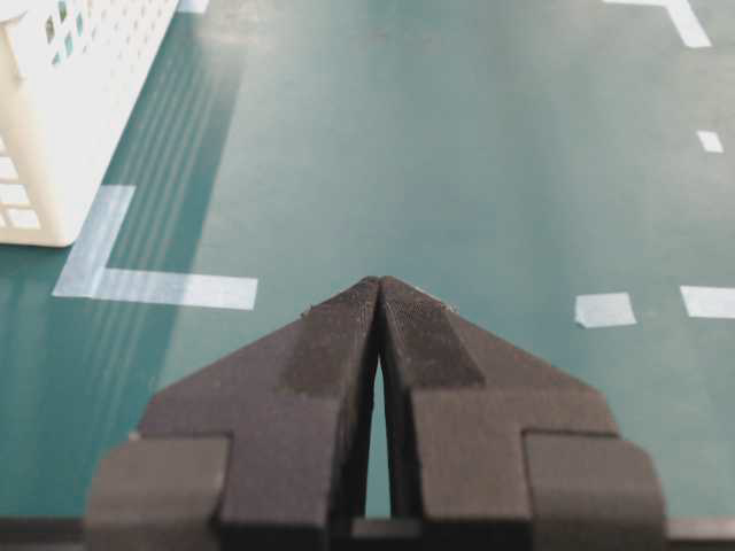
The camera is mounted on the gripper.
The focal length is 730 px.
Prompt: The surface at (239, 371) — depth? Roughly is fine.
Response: About 9 centimetres

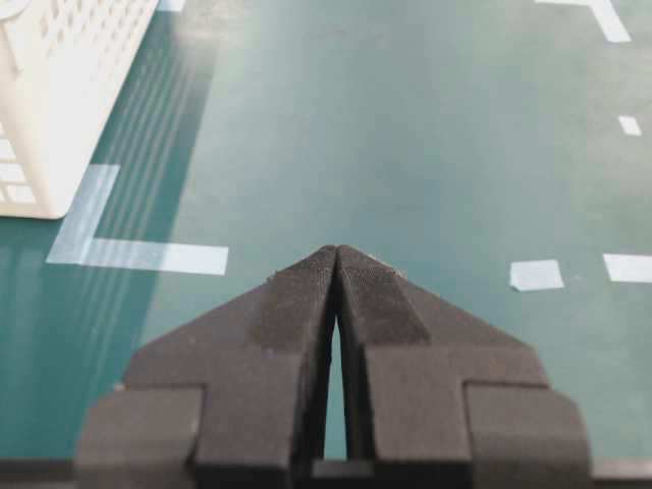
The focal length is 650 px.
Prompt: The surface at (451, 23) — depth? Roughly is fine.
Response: About 48 centimetres

